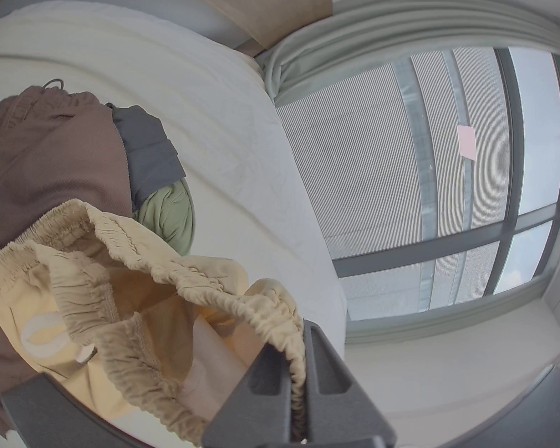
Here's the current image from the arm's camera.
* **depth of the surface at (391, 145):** 943 mm.
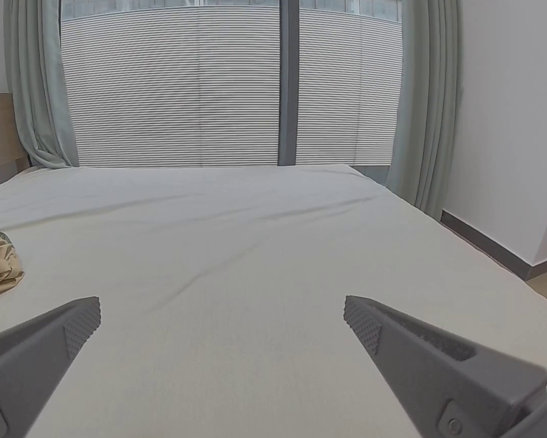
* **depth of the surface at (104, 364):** 348 mm.
